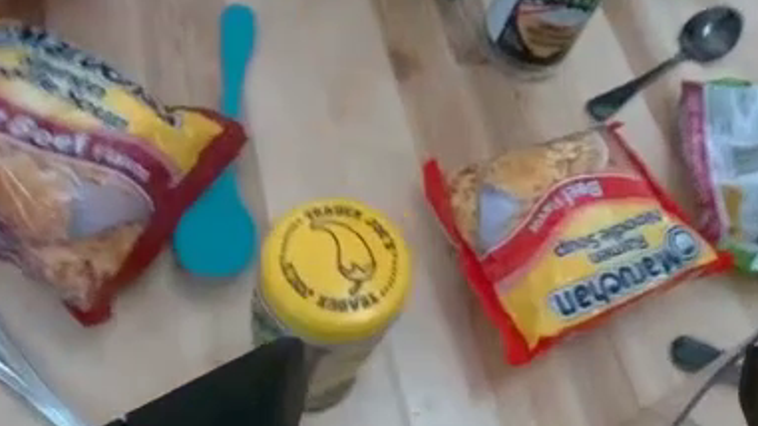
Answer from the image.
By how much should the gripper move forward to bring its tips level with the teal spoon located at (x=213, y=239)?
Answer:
18.4 centimeters
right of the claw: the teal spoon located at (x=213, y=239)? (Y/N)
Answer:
N
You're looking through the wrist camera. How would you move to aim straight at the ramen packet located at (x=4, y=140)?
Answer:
Left by 18.6 centimeters / up by 1.2 centimeters
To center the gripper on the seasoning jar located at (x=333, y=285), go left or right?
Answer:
Left
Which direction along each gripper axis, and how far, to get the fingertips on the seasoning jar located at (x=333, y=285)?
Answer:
Left by 5.2 centimeters / down by 2.2 centimeters / forward by 8.8 centimeters
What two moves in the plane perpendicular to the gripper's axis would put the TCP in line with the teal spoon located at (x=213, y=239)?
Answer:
Left by 12.7 centimeters / down by 4.0 centimeters
